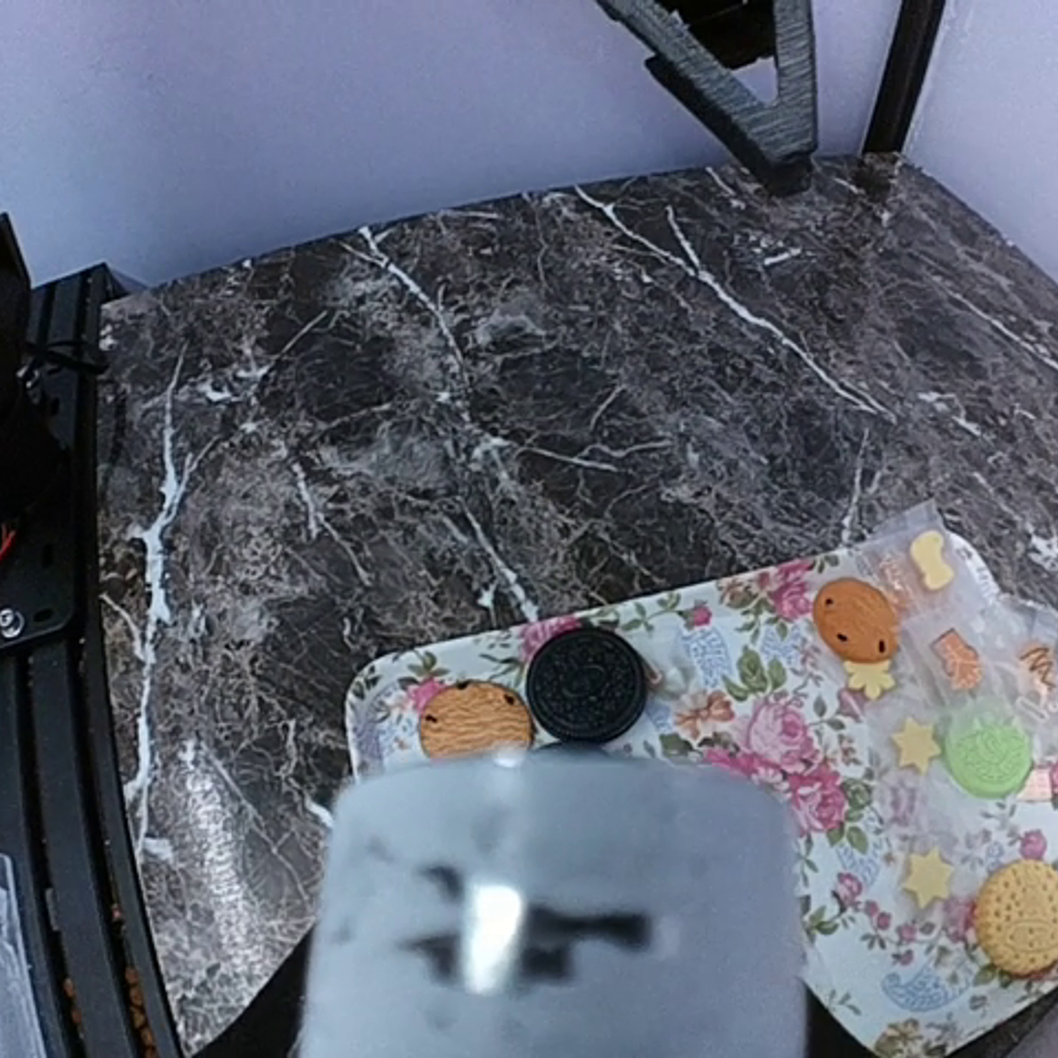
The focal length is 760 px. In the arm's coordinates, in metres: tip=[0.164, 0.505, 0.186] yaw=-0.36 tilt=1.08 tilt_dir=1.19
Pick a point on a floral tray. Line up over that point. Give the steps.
Floral tray: pixel (752, 699)
Spot straight below the gripper: (515, 974)
Offset right in the image ≈ 0.095 m
Offset up in the image ≈ 0.105 m
Image right, in the arm's axes = (cos(yaw), sin(yaw)) = (cos(-0.36), sin(-0.36)) = (0.936, -0.352)
Image up, in the arm's axes = (-sin(yaw), cos(yaw)) = (0.352, 0.936)
Move = offset right * image right + offset up * image up = 0.095 * (0.936, -0.352) + 0.105 * (0.352, 0.936) = (0.126, 0.065) m
Target = tip + move = (0.164, 0.505) + (0.126, 0.065) = (0.290, 0.570) m
Length of the move = sqrt(0.126^2 + 0.065^2) = 0.142 m
Lined up before the move (within 0.02 m)? 0.142 >= 0.02, so no
